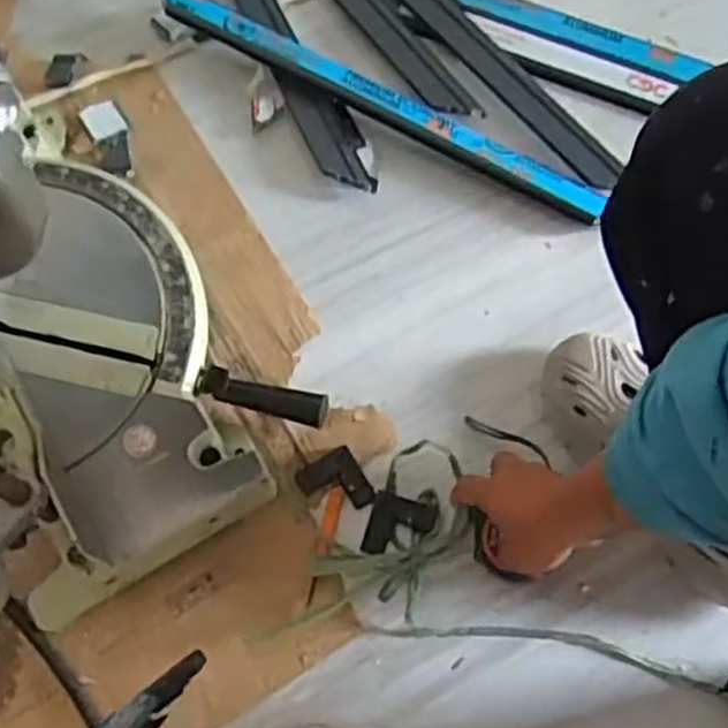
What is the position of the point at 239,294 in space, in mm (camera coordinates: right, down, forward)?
(-120, -68, 817)

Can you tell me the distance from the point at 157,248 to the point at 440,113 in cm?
32.6

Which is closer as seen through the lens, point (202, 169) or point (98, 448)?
point (98, 448)

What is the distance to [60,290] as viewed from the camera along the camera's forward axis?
733mm

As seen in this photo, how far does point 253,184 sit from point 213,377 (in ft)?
0.792

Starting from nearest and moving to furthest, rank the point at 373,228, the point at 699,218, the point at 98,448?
the point at 699,218 < the point at 98,448 < the point at 373,228

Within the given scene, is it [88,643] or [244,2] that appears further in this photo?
[244,2]

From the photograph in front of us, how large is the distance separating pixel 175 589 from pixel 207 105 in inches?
19.52

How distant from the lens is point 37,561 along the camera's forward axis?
0.711 m

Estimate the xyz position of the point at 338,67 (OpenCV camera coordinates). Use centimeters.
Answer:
(-2.7, -30.6, 86.5)

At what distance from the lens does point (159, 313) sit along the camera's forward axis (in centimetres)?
72.6

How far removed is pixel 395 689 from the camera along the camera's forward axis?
70.5cm

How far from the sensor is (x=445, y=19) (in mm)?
919

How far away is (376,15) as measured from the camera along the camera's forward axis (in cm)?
92.3

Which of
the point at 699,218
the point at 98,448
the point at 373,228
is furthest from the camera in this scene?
the point at 373,228

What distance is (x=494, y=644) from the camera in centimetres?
72.1

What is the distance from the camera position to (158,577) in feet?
2.381

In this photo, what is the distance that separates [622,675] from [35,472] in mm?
494

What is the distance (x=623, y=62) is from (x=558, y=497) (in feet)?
1.877

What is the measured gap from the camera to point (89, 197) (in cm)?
76.8

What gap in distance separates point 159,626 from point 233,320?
276 mm

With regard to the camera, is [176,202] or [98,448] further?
[176,202]

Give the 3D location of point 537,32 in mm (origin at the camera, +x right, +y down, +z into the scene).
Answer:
(192, -367, 928)
